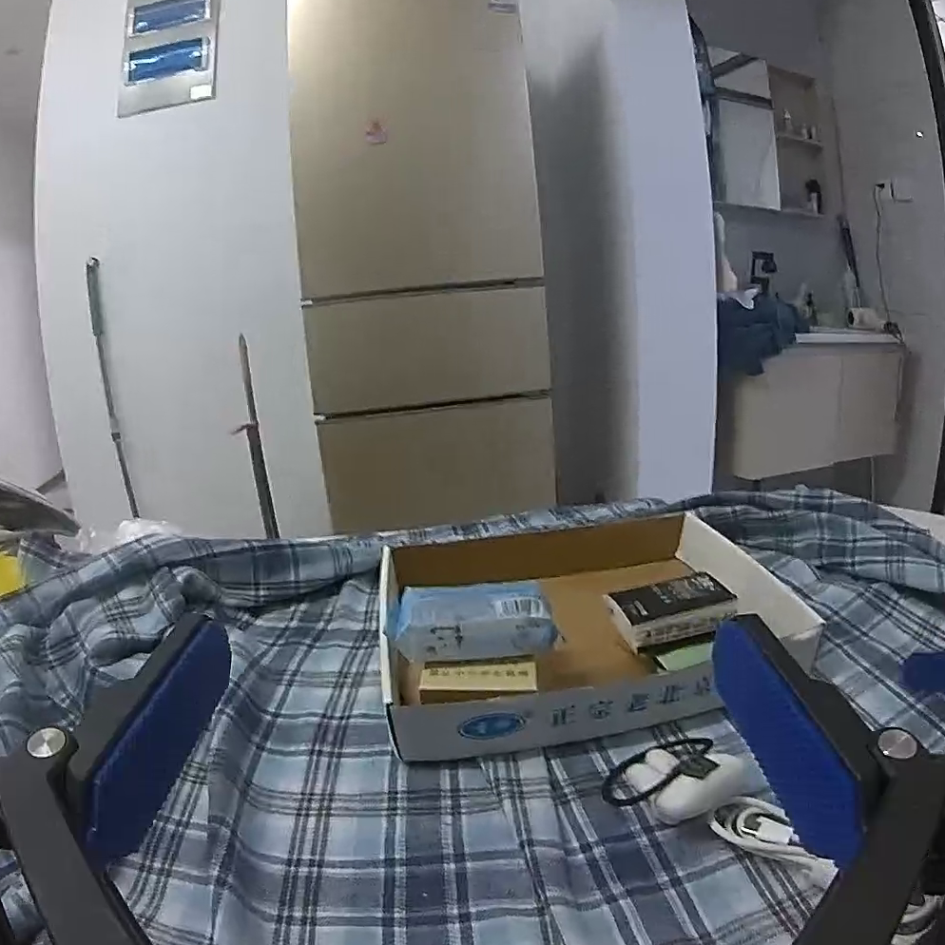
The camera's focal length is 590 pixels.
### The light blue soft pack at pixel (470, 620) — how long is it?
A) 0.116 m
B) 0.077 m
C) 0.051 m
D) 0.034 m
B)

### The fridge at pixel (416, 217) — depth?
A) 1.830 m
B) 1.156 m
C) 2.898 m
B)

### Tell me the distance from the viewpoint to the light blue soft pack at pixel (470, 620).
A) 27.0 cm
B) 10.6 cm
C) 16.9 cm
A)

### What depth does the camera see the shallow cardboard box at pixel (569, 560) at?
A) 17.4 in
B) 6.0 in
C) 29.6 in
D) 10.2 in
A)

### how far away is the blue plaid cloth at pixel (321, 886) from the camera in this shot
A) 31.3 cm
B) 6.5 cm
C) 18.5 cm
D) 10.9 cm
C)

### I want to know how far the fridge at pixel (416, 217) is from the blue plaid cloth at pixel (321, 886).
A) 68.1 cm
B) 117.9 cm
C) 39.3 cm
B)

